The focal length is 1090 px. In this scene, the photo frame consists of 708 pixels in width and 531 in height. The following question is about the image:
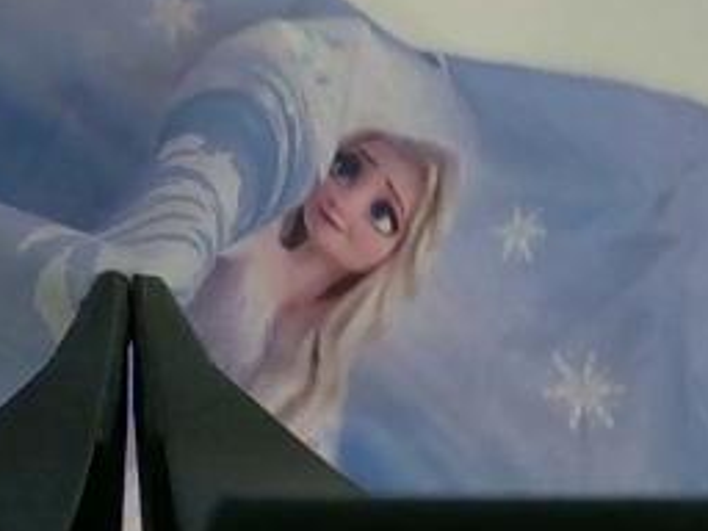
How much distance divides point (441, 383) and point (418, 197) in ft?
0.316

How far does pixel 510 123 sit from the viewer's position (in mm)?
624

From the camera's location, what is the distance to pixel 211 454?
8.7cm

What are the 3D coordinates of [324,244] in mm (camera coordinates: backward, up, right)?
(-563, 11, -16)

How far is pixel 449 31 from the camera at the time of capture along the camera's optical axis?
619 mm

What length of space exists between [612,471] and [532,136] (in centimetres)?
18.3

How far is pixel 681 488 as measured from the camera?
0.635 metres

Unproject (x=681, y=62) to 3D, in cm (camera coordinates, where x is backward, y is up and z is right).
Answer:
(-69.2, 12.4, 19.5)

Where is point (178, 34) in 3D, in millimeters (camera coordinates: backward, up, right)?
(-546, 118, -90)

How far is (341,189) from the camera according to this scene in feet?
1.865

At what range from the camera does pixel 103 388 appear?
0.101 meters

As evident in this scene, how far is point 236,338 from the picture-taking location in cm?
54.0

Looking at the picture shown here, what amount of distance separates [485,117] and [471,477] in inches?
7.62

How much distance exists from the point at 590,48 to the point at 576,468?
241mm

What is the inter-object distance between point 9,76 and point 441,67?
0.782ft

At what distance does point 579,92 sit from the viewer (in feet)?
2.125

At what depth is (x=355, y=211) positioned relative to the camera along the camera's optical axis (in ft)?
1.873

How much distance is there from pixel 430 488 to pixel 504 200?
0.537 feet
